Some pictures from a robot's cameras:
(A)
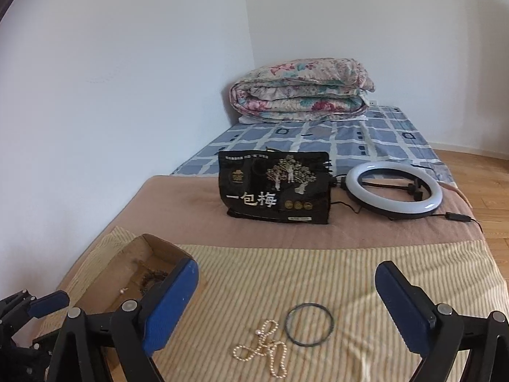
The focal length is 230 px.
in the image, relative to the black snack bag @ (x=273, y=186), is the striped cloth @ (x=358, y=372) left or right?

Right.

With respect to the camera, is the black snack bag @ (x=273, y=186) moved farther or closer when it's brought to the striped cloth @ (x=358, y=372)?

Closer.

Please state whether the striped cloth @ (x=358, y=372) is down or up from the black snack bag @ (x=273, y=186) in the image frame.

Down.

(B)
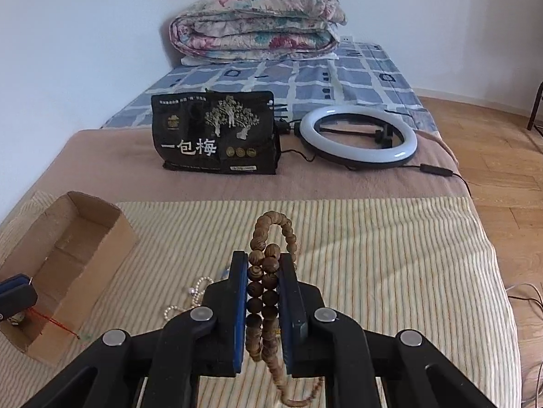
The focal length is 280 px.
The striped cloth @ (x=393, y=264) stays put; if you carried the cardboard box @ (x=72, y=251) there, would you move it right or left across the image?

Right.

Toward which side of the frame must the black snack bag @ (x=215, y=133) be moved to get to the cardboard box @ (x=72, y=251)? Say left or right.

Left.

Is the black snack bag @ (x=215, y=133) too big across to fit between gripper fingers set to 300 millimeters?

No.

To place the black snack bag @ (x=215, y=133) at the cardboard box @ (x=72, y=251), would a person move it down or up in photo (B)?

Down.

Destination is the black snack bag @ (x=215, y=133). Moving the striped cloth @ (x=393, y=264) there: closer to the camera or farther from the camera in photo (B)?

Farther.

